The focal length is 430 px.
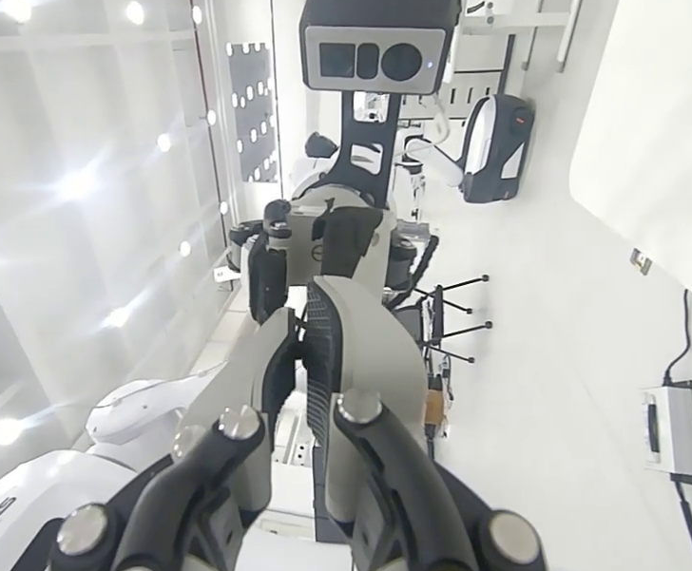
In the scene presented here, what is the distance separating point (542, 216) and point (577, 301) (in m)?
0.665

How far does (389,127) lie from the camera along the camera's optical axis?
259mm

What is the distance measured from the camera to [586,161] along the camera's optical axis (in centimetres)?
58.3

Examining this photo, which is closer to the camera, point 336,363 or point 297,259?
point 336,363

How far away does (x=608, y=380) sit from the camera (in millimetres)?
1752

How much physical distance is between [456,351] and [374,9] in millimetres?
4131

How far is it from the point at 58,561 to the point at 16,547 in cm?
39.7

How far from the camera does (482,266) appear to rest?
3.608m

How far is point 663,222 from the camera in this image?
422 millimetres

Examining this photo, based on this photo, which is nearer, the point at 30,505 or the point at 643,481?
the point at 30,505

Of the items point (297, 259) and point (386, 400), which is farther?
point (297, 259)

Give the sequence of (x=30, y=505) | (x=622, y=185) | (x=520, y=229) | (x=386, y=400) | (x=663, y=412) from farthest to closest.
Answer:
1. (x=520, y=229)
2. (x=663, y=412)
3. (x=622, y=185)
4. (x=30, y=505)
5. (x=386, y=400)

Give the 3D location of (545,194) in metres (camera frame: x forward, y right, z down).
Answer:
(2.538, 1.089, -0.502)

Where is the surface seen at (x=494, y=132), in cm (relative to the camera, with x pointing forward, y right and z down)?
(282.8, 90.6, -95.1)

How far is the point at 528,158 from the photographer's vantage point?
2.846 metres

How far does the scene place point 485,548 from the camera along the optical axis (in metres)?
0.070

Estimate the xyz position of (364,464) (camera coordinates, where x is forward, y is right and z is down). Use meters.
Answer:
(0.082, 0.003, 0.035)

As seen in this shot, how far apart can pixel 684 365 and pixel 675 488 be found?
365 mm

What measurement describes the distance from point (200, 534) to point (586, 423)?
2.136 meters

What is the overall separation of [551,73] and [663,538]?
7.528ft

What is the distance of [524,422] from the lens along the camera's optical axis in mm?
2527

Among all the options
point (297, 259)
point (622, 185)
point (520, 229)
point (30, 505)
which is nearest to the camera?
point (297, 259)

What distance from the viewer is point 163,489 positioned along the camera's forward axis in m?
0.069
